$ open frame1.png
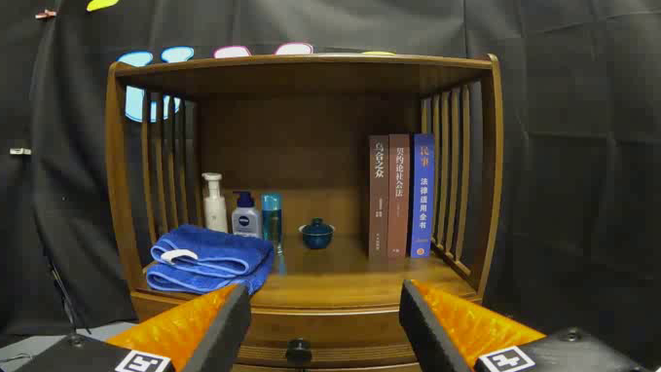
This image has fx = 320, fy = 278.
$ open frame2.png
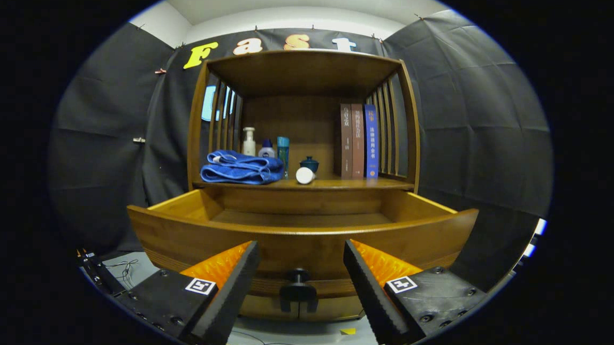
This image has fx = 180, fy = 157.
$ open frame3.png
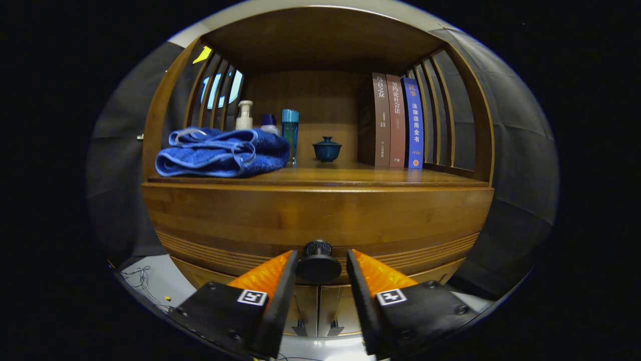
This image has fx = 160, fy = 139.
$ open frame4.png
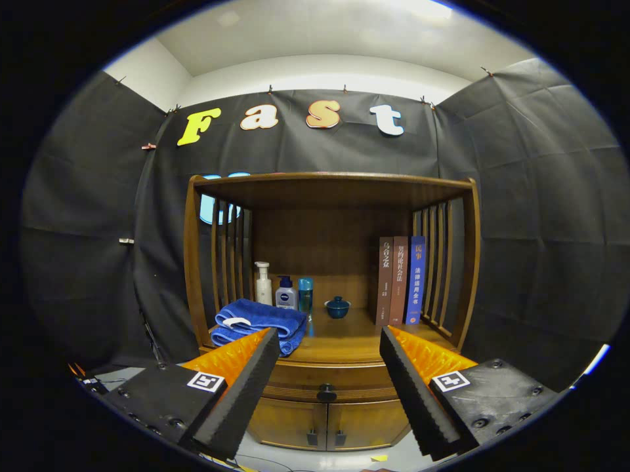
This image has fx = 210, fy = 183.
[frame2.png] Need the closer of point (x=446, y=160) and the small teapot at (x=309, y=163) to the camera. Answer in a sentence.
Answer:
The closer one is the small teapot at (x=309, y=163).
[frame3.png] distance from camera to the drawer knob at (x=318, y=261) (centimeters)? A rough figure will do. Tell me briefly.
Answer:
Looks like 12 centimeters.
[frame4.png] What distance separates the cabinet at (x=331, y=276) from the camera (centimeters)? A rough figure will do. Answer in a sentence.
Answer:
That's 67 centimeters.
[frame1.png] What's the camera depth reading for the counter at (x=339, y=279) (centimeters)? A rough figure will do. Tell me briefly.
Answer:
Approximately 52 centimeters.
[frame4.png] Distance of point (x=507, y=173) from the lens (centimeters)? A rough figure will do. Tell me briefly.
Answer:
62 centimeters.
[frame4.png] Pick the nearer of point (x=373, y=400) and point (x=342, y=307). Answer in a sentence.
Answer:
Pretty sure it's point (x=373, y=400).
